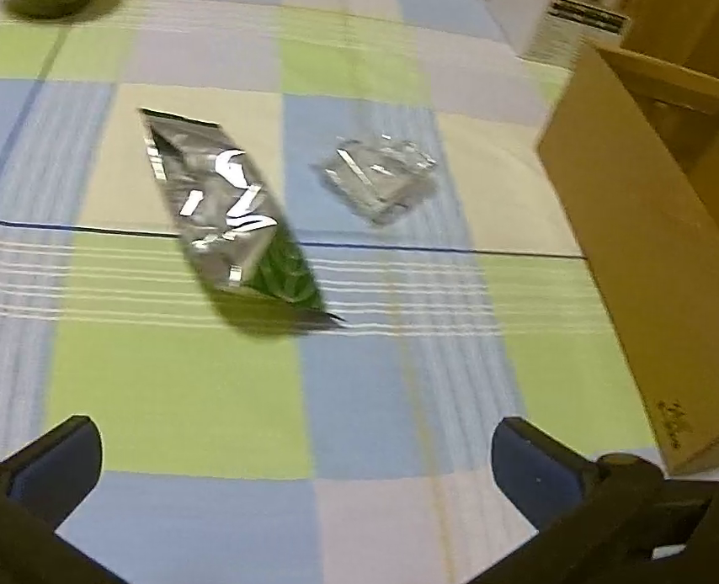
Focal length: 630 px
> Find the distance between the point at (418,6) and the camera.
The depth is 730 mm.
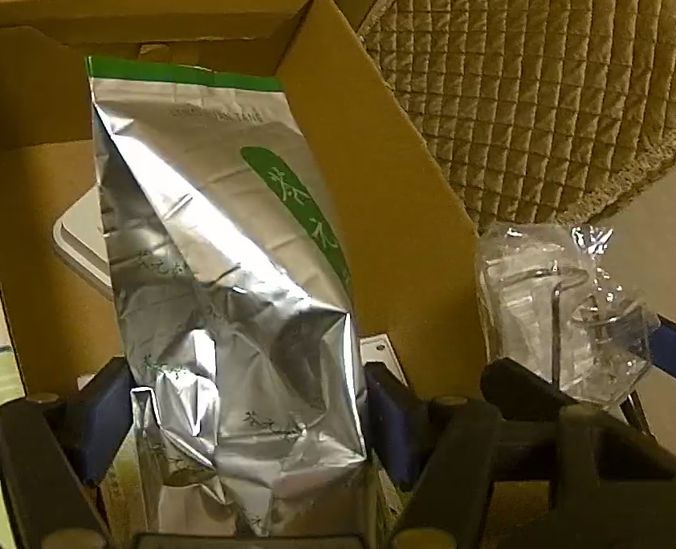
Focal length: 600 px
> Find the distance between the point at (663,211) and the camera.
The depth is 664 mm.
